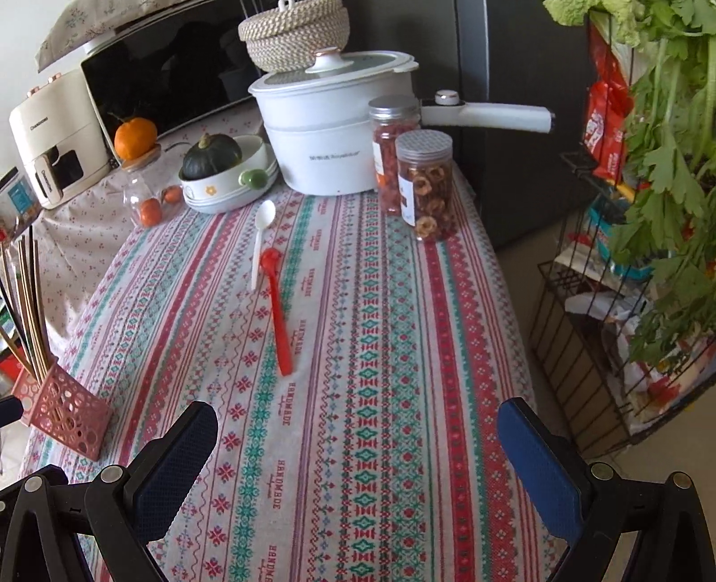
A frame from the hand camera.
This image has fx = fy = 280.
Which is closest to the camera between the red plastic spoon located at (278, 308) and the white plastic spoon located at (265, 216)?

The red plastic spoon

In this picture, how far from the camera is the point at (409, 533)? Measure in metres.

0.184 metres

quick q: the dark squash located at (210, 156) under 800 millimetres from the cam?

Yes

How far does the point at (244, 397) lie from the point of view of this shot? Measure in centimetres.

28.1 centimetres

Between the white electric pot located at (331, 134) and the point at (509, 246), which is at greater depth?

The point at (509, 246)

